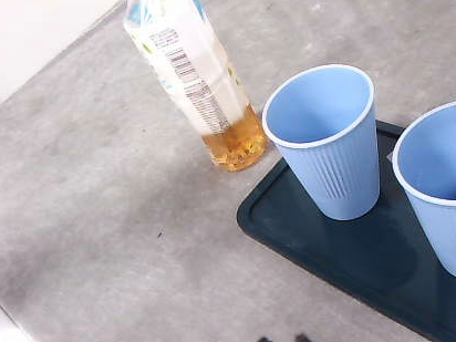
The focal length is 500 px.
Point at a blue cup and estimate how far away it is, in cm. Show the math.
Location: (320, 115)
Opposite edges: (315, 68), (325, 214)
Apparent size = sqrt((325 - 315)**2 + (214 - 68)**2) = 146 px
Real size ~ 11.8 cm
Depth = focal length * real size / apparent size = 500 * 11.8 / 146 = 40.4 cm
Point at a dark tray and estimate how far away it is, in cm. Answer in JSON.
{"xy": [376, 257], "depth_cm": 39.5}
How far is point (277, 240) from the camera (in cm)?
43.8
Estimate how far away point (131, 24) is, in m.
0.375
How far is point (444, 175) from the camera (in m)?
0.353
